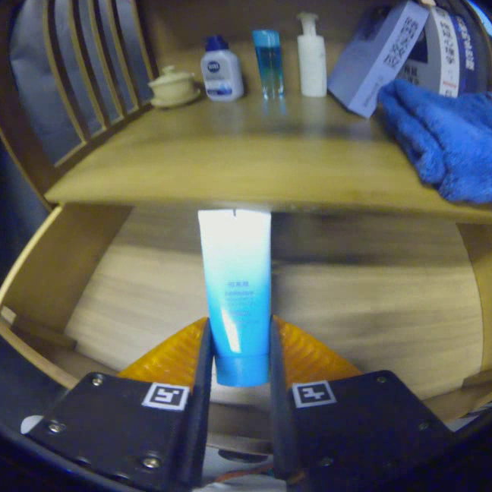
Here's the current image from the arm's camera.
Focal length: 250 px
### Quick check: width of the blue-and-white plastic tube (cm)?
roughly 3.4 cm

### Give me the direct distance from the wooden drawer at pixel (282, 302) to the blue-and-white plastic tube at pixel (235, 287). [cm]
roughly 12.0 cm

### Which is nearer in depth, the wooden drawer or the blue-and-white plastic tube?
the blue-and-white plastic tube

